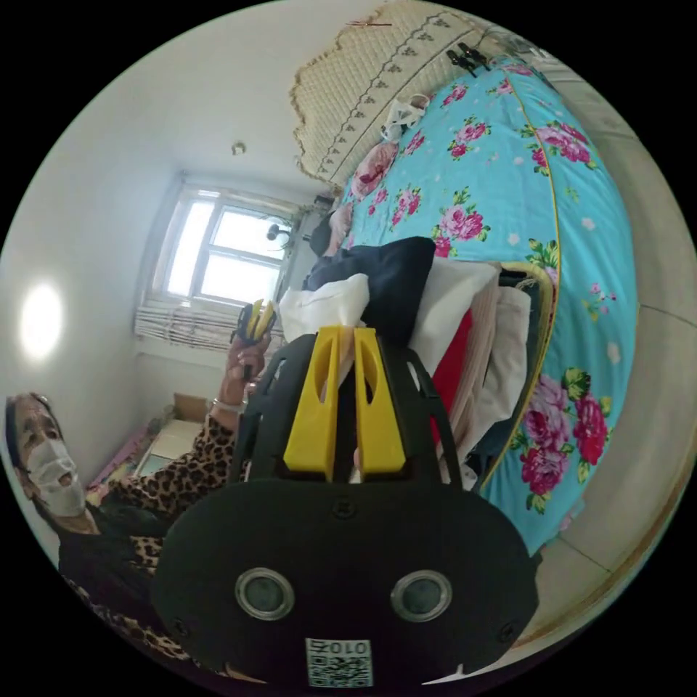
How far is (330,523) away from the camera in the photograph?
0.04 metres

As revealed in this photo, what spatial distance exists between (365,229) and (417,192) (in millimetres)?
429

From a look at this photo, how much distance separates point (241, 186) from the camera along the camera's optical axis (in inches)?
74.51

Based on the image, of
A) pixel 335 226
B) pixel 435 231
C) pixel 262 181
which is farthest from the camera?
pixel 262 181

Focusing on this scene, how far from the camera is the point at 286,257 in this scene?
95.30 inches

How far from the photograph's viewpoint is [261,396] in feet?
0.26

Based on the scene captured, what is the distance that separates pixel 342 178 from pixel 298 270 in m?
1.27

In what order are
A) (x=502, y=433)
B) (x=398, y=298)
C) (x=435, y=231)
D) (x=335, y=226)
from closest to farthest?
(x=398, y=298) < (x=502, y=433) < (x=435, y=231) < (x=335, y=226)

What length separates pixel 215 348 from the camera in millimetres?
2321

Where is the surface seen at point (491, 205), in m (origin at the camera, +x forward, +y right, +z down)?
(0.333, 0.343, -0.362)

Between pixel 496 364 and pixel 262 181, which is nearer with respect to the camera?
pixel 496 364

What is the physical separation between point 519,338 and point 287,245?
2.58 m

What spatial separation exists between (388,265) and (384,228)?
82.7 cm

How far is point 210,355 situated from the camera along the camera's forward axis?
7.638 feet

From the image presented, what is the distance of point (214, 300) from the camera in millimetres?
2389

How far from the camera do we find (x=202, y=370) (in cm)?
236.0

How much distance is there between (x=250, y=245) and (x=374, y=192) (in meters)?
2.12

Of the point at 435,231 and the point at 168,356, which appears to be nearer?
the point at 435,231

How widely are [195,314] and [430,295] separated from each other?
9.370ft

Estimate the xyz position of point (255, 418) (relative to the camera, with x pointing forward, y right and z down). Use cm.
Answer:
(7.2, -3.6, 2.4)

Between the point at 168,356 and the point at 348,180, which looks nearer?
the point at 348,180

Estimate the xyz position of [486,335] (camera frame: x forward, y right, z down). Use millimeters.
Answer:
(178, 140, -21)

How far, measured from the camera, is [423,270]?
5.80 inches
